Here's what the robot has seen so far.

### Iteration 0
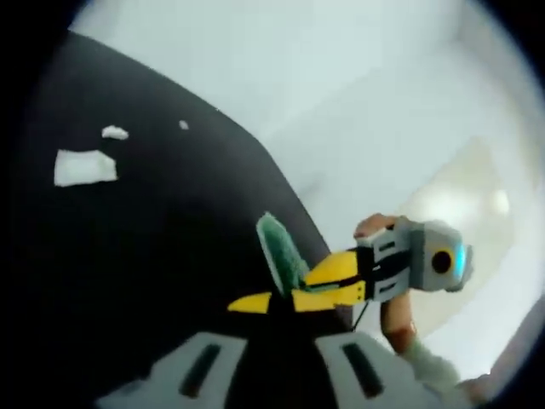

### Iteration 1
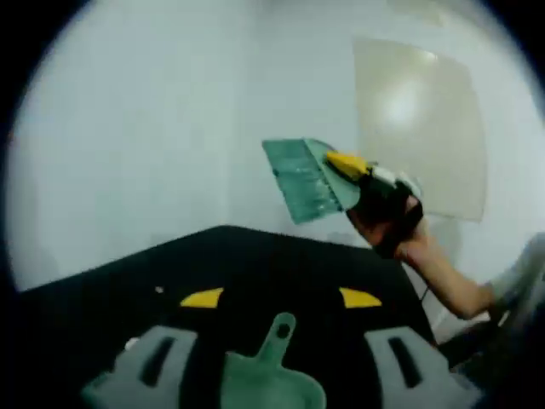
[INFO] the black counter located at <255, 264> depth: 41.7 centimetres
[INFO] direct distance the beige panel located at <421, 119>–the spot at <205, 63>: 83.8 centimetres
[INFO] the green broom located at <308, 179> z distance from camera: 19.5 centimetres
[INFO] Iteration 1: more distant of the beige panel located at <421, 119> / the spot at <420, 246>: the beige panel located at <421, 119>
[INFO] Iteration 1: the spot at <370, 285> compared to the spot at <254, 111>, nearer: the spot at <370, 285>

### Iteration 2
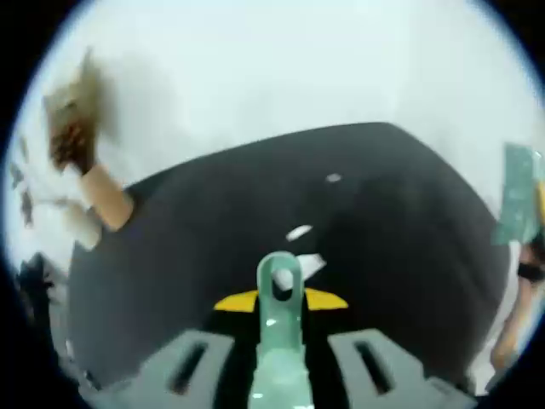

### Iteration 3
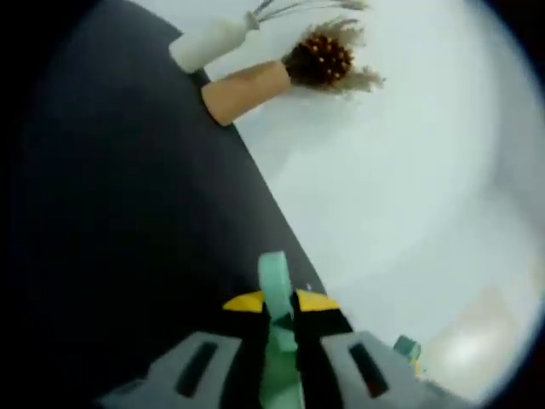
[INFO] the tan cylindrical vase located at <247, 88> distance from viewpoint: 23.2 centimetres
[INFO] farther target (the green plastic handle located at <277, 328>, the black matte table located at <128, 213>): the green plastic handle
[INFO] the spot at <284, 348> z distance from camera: 8.7 centimetres
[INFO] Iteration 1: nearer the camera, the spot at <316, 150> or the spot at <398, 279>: the spot at <316, 150>

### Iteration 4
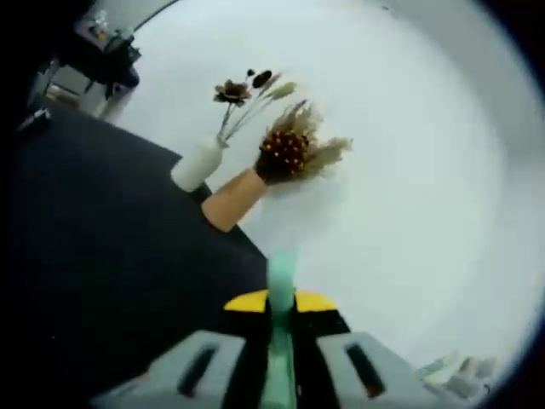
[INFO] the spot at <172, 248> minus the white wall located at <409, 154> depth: -26.9 centimetres
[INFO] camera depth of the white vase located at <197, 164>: 33.8 centimetres
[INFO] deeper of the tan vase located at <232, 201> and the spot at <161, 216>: the tan vase located at <232, 201>
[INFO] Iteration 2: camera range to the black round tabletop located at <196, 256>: 23.2 centimetres
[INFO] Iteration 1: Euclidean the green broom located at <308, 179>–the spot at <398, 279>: 34.7 centimetres
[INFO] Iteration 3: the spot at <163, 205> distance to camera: 9.9 centimetres
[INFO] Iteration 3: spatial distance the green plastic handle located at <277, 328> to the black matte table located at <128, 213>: 10.5 centimetres
